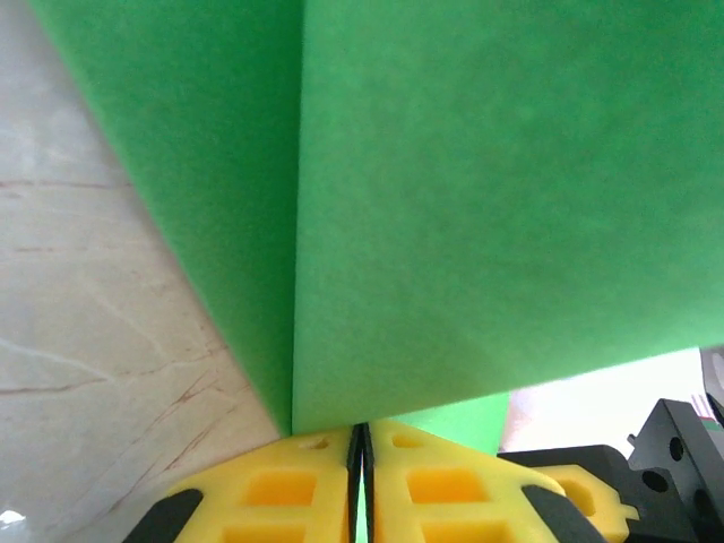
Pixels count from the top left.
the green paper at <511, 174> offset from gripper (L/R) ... 0.018 m to the right
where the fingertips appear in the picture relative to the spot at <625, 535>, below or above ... Above
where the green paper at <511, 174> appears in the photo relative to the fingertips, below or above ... Above
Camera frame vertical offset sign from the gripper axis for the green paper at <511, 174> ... Up
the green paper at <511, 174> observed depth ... 0.053 m
